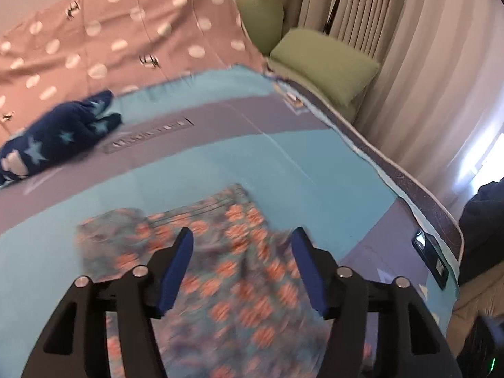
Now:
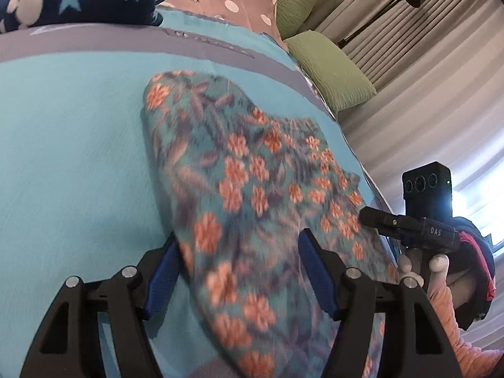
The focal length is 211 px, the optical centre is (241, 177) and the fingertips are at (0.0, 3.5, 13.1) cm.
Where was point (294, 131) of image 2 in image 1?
[211, 210]
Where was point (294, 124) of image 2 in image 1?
[211, 203]
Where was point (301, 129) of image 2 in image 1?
[221, 203]
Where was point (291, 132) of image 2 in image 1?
[206, 213]
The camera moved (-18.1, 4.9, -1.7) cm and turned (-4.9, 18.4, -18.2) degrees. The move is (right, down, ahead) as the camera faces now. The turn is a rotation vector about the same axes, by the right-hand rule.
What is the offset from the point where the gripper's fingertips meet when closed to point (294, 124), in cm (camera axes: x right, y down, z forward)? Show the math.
Same point in image 1: (211, 203)
Lens distortion: small
With the camera's turn undone = (211, 203) rotated by (4.9, -18.4, 18.2) degrees = (133, 164)
Disparity in x = 133 - 294 = -161 px
Pixels from centre = 133 - 241 = -108 px
Depth = (focal length · move right - pixels from centre · move ahead) / disparity = (211 · (-18.1) - (-108) · (-1.7)) / (-161) = (-3819.1 - 183.6) / (-161) = -4002.7 / (-161) = 24.9 cm
Right of the camera ≈ 6.6 cm
Down from the camera ≈ -6.5 cm
From the fingertips = (right, down, depth) - fingertips = (6.6, -6.5, 24.9) - (0.0, 3.5, 13.1) = (6.6, -10.0, 11.8) cm
If I closed now, would that point be between the fingertips? no
